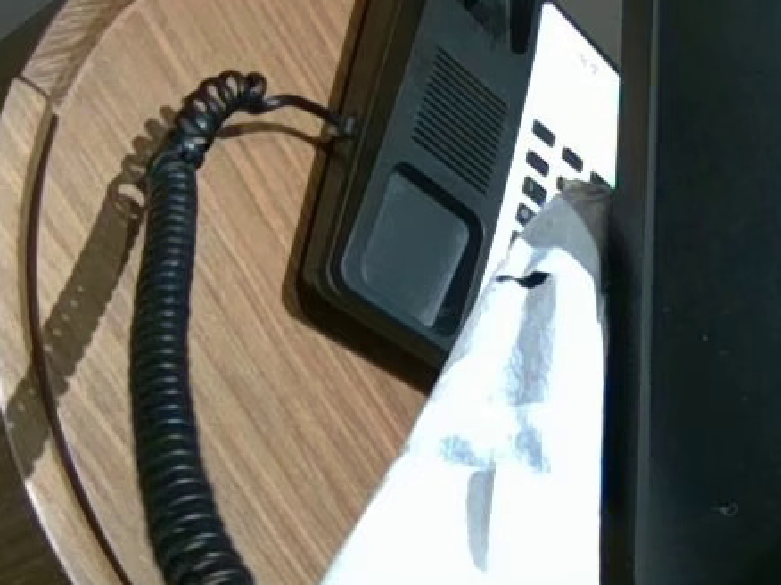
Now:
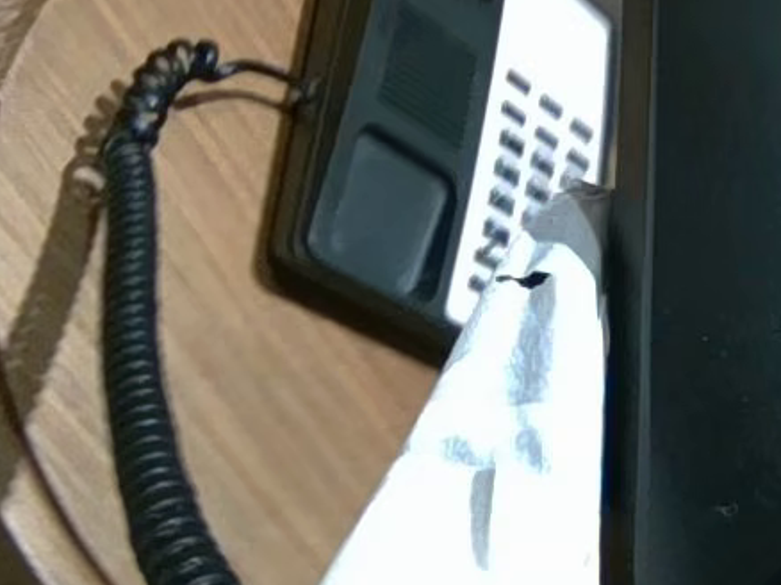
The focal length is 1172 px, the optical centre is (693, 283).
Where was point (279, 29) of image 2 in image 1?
[319, 69]
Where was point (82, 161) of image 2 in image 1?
[127, 178]
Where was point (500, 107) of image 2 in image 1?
[525, 156]
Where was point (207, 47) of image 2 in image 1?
[255, 79]
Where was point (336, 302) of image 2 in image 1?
[359, 331]
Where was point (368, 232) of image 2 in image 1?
[394, 265]
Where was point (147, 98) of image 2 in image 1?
[196, 122]
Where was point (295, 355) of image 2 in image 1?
[316, 381]
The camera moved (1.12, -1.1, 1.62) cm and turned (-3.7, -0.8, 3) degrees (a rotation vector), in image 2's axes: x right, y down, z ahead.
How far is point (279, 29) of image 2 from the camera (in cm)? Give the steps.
Same point in image 1: (319, 69)
Lens distortion: small
Corrected for the turn = (319, 69) rotated by (3.7, 0.8, -3) degrees = (319, 11)
Shift in x = 319 - 279 = 40 px
Pixels from centre = 319 - 693 = -374 px
Depth = (focal length * move right - pixels from centre * move ahead) / shift = (1172 * 1.12 - (-374) * 1.62) / 40 = (1312.64 - (-605.88)) / 40 = 1918.52 / 40 = 48.0 cm
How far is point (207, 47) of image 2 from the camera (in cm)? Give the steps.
Same point in image 1: (255, 79)
Lens distortion: small
Corrected for the turn = (255, 79) rotated by (3.7, 0.8, -3) degrees = (256, 24)
Shift in x = 256 - 207 = 49 px
Pixels from centre = 256 - 693 = -437 px
Depth = (focal length * move right - pixels from centre * move ahead) / shift = (1172 * 1.12 - (-437) * 1.62) / 49 = (1312.64 - (-707.94)) / 49 = 2020.58 / 49 = 41.2 cm
